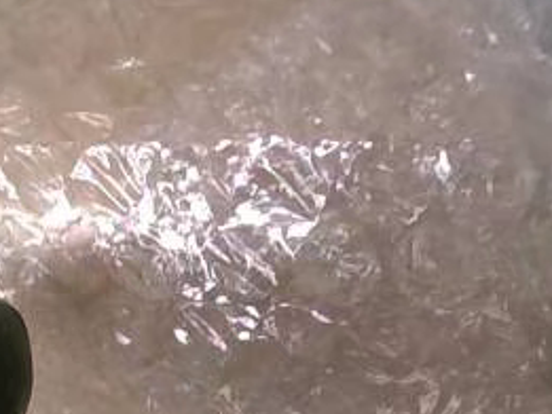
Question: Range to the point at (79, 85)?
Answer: 4.1 inches

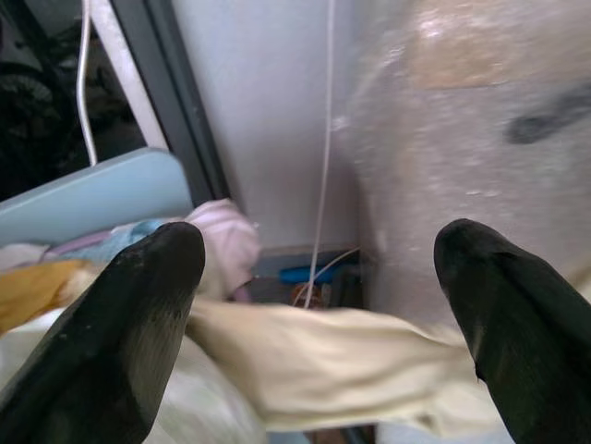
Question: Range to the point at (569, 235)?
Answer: 10.6 inches

